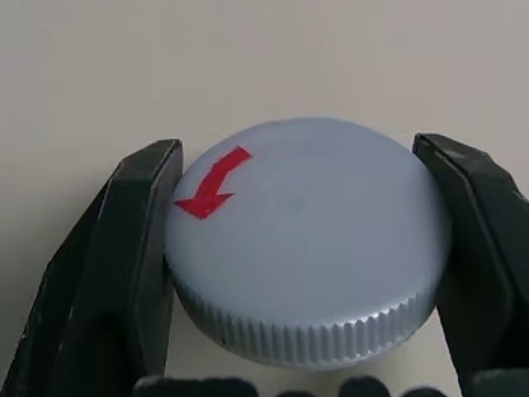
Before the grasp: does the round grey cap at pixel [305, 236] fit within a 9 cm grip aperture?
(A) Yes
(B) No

A

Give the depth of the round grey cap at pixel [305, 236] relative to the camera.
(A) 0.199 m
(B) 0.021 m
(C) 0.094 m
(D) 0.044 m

C

